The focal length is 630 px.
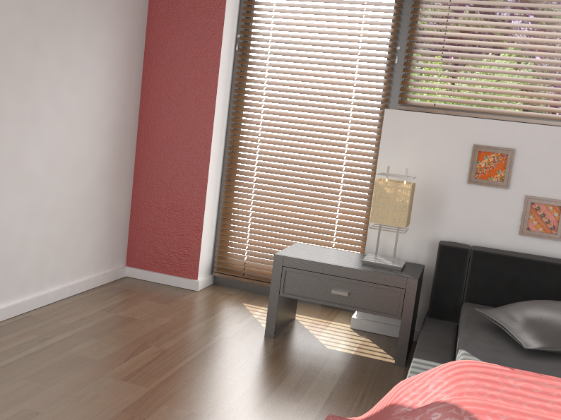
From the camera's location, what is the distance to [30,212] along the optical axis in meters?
3.00

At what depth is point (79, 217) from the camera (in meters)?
3.40

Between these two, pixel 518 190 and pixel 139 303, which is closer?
pixel 518 190

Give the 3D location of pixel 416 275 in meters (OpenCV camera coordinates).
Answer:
(0.64, 0.31, 2.97)

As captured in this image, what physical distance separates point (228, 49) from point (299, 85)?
18.9 inches

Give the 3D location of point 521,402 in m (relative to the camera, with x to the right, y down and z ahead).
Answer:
(0.70, 0.56, 1.82)

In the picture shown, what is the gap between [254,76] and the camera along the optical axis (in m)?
3.77

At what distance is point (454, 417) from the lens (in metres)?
1.63

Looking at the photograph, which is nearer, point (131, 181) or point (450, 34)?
point (450, 34)

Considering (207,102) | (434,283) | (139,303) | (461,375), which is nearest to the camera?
(461,375)

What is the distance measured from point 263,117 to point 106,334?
1.61m

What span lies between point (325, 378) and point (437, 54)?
6.13 feet

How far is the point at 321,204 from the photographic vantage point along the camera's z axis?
3.71 metres

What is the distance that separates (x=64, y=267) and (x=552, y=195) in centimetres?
253

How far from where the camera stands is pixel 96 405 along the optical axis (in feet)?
7.19

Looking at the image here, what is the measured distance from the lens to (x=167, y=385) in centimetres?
243

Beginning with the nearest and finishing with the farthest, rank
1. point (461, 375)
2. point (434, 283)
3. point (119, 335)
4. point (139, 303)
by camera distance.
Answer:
point (461, 375) < point (119, 335) < point (434, 283) < point (139, 303)

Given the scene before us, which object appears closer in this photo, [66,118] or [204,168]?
[66,118]

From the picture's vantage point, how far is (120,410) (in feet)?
7.14

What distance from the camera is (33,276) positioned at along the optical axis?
3.10 m

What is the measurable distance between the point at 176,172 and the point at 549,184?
2.08 metres

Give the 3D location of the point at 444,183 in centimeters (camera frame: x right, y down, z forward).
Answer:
(84, -14, 324)

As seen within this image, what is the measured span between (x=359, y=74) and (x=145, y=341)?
1.88 metres
